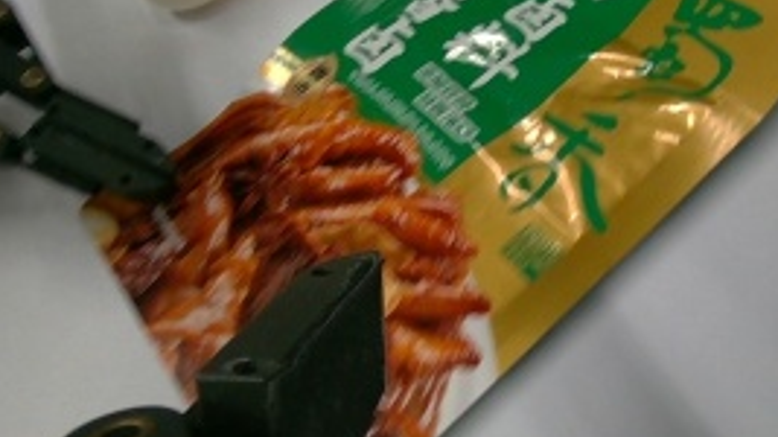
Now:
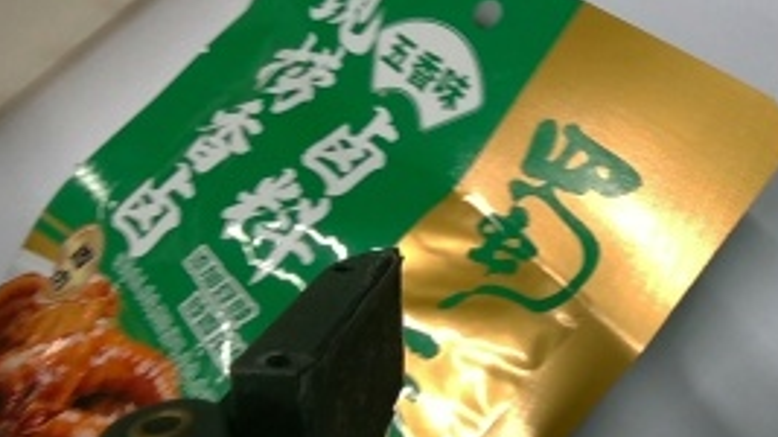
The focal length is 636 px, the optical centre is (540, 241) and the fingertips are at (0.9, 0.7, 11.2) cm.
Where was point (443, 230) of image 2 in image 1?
[614, 58]
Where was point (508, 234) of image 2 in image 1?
[664, 57]
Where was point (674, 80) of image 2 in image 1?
out of view
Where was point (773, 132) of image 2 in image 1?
out of view
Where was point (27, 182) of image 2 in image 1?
[252, 38]
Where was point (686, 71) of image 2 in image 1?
out of view
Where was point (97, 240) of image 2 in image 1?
[331, 63]
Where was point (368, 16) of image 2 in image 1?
out of view
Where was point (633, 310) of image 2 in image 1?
[757, 94]
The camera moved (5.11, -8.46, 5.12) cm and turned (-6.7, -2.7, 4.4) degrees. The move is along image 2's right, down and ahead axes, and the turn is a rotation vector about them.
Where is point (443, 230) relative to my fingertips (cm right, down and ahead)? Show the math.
Same point in image 1: (614, 58)
Lens distortion: small
With the camera's turn undone = (614, 58) rotated by (6.7, 2.7, -4.4) degrees = (630, -34)
Disparity in y = -34 - 230 = -264 px
Pixels from centre = -34 - 241 = -275 px
Depth = (focal length × move down - pixels from centre × move ahead) / disparity = (636 × (-8.46) - (-275) × 5.12) / (-264) = (-5380.56 - (-1408)) / (-264) = -3972.56 / (-264) = 15.0 cm
Right of the camera = (x - centre x) × depth / focal length = (443 - 540) × 15.0 / 636 = -2.3 cm
Down from the camera = (y - centre y) × depth / focal length = (230 - 241) × 15.0 / 636 = -0.3 cm
Offset = (right, down, depth) - fingertips = (-2.3, -0.3, 15.0) - (0.9, 0.7, 11.2) = (-3.2, -1.0, 3.8) cm
Is that point where the fingertips would close? no
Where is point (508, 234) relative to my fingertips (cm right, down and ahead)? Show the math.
Same point in image 1: (664, 57)
Lens distortion: small
With the camera's turn undone = (664, 57) rotated by (6.7, 2.7, -4.4) degrees = (683, -40)
Disparity in y = -40 - 234 = -274 px
Pixels from centre = -40 - 241 = -281 px
Depth = (focal length × move down - pixels from centre × move ahead) / disparity = (636 × (-8.46) - (-281) × 5.12) / (-274) = (-5380.56 - (-1438.72)) / (-274) = -3941.84 / (-274) = 14.4 cm
Right of the camera = (x - centre x) × depth / focal length = (508 - 540) × 14.4 / 636 = -0.7 cm
Down from the camera = (y - centre y) × depth / focal length = (234 - 241) × 14.4 / 636 = -0.2 cm
Offset = (right, down, depth) - fingertips = (-0.7, -0.2, 14.4) - (0.9, 0.7, 11.2) = (-1.6, -0.9, 3.2) cm
Is that point where the fingertips would close? no
